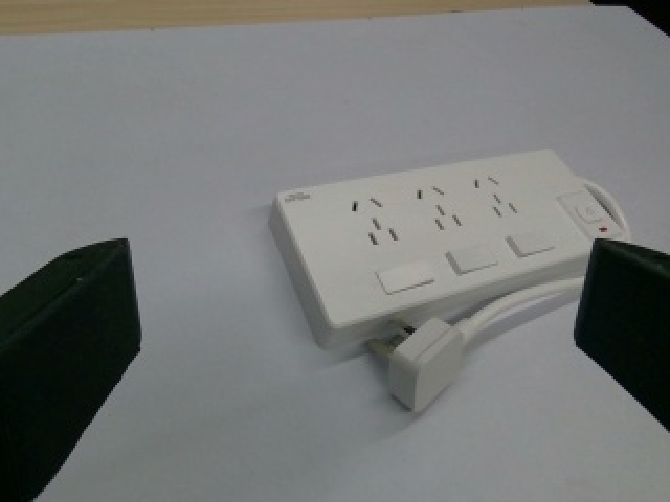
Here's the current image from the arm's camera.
What depth would a depth sensor at the camera report for the power strip located at (x=438, y=237)? Roughly is fine. Somewhere near 258 mm.
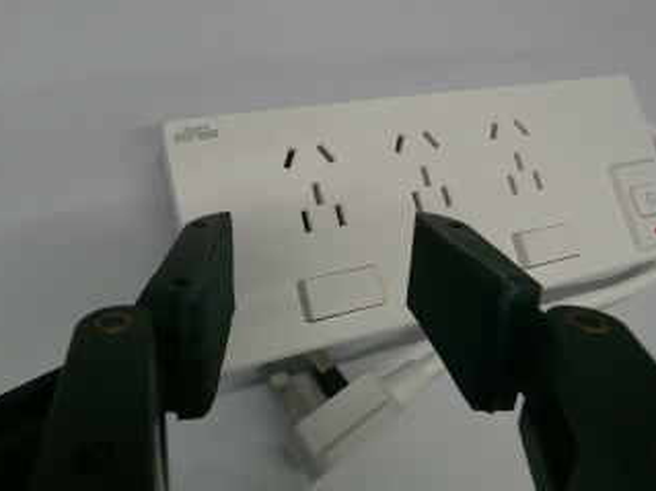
What depth would a depth sensor at the camera report for the power strip located at (x=432, y=192)? Roughly is fine. Somewhere near 172 mm.
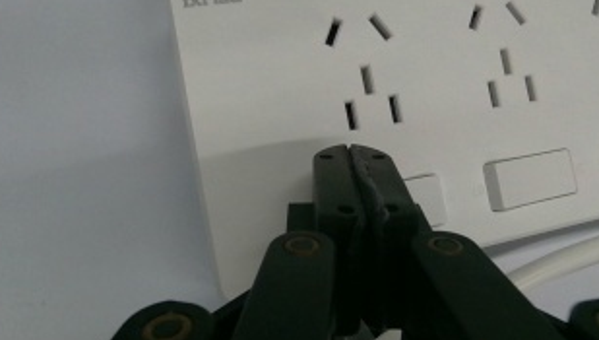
What depth would a depth sensor at the camera report for the point at (x=580, y=197)? Roughly is fine. Somewhere near 122 mm.
